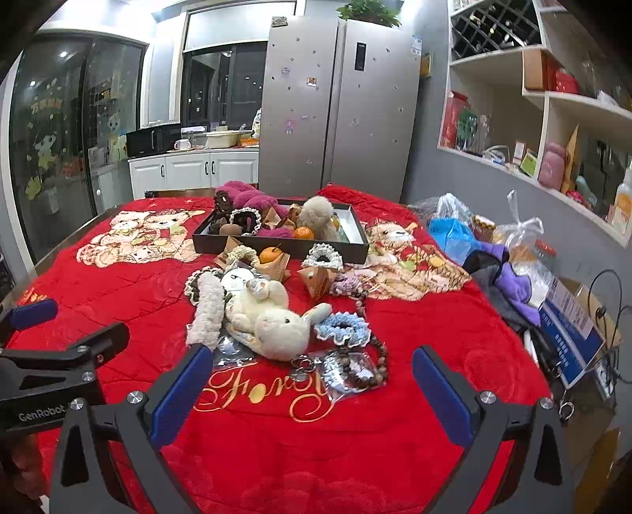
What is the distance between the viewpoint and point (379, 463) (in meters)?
0.156

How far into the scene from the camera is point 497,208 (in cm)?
63.3

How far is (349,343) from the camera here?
250mm

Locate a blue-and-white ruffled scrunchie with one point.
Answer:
[343,329]

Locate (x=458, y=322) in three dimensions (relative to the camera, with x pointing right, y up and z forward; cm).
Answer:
(22.0, -7.3, 30.9)

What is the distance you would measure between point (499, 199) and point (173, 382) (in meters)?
0.932

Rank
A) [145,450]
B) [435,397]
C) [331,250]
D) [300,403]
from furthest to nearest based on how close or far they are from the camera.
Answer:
1. [331,250]
2. [300,403]
3. [435,397]
4. [145,450]

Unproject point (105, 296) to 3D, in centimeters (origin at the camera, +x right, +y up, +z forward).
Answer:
(-32.9, -3.7, 28.4)

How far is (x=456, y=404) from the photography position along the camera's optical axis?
2.55 inches

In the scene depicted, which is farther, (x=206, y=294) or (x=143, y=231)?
(x=143, y=231)

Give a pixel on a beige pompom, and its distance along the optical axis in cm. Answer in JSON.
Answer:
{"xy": [316, 215], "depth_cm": 42.7}

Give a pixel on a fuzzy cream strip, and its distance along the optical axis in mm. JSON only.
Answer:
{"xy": [205, 312], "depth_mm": 242}

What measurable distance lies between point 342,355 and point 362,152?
4.352ft

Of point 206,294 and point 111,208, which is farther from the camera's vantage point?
point 111,208

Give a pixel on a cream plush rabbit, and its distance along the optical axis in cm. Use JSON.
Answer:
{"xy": [272, 316], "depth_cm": 23.1}

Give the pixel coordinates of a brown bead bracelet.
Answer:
[382, 356]

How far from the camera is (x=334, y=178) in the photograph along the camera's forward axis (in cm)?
136.9

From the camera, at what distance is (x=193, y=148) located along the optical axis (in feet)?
5.559

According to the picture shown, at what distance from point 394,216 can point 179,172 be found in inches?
71.46

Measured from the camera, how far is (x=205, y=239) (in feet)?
1.289

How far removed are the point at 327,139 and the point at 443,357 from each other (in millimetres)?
1315

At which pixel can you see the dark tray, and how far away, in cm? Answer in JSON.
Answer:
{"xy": [283, 243], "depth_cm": 39.9}

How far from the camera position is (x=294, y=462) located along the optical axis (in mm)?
157
